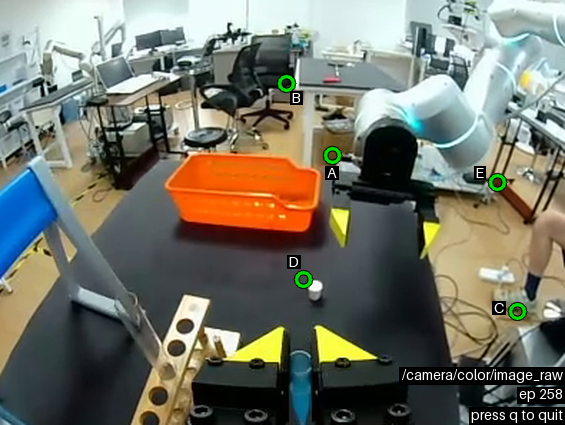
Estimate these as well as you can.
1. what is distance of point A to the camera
Around 8 ft.
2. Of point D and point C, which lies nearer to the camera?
Point D.
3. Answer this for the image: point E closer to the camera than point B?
Yes.
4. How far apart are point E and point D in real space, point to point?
Around 8 ft.
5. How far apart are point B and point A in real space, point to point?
Around 3 ft.
